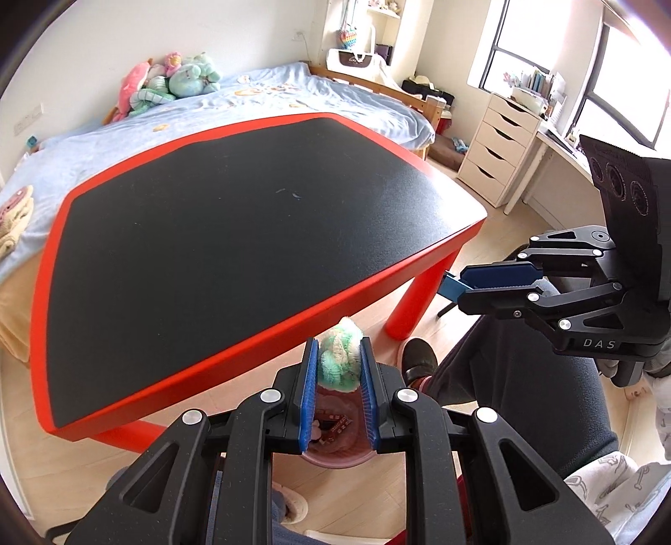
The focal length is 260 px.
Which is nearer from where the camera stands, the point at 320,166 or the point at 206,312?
the point at 206,312

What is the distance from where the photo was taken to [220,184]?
0.327 meters

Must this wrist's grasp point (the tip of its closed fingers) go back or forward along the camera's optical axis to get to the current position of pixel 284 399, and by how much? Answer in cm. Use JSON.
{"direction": "back", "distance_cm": 5.3}

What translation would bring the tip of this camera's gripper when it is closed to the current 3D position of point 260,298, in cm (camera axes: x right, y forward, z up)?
(-7.1, 9.8, 2.2)

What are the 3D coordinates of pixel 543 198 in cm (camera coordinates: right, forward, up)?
(153.5, 140.4, 64.8)

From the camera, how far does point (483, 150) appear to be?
4.033 ft

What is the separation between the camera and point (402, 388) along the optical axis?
0.081m

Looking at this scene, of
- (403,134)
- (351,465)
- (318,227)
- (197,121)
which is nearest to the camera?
(318,227)

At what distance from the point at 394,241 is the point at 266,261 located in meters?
0.148

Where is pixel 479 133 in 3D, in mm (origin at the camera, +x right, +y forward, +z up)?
(847, 1191, 913)

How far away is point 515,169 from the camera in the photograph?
1119 mm

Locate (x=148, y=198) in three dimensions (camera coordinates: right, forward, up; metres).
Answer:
(-0.286, 0.295, 0.130)

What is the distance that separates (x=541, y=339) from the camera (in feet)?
0.673

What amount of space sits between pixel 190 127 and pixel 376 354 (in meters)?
0.920

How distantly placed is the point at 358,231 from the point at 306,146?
0.801 ft

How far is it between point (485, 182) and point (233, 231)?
1585 mm

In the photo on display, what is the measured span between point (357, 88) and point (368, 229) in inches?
44.34

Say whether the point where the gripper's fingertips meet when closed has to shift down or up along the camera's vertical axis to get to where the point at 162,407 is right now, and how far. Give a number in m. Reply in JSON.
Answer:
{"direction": "down", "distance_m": 0.077}

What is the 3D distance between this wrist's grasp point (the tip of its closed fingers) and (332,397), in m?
0.519

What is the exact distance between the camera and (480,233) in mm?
1168

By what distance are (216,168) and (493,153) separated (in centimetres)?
154.1

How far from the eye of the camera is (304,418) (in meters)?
0.073

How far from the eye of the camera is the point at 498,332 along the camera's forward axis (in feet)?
0.911

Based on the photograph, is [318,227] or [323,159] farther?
[323,159]

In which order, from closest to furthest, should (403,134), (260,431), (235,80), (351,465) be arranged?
(260,431)
(351,465)
(403,134)
(235,80)

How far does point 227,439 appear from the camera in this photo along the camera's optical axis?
6.3cm

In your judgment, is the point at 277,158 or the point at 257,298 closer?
the point at 257,298
